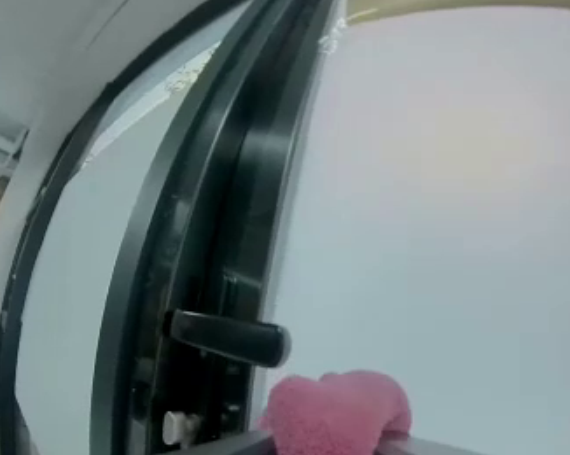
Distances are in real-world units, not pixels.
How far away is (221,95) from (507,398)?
0.409m

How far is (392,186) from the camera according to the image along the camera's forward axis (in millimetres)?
207

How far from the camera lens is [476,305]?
0.136 meters

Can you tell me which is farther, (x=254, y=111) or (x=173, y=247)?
(x=254, y=111)

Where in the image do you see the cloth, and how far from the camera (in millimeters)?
[329,445], 68 millimeters

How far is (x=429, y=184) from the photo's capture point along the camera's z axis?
0.192 m

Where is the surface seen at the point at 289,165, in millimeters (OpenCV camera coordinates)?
(4, -60, 264)

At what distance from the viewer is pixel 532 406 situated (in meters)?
0.089

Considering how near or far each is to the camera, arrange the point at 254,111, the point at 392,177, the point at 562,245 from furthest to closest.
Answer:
the point at 254,111 > the point at 392,177 > the point at 562,245

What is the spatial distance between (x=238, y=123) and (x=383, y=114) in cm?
16.0

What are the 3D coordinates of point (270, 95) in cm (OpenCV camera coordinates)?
(-2.1, -16.8, 33.9)

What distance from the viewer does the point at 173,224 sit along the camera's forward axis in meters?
0.255

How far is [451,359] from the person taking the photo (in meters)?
0.128

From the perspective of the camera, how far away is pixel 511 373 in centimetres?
10.6

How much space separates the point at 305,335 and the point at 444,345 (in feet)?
0.326

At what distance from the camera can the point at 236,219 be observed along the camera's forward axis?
26.0 centimetres

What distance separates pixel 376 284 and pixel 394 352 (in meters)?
0.049

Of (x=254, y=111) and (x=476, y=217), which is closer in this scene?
(x=476, y=217)
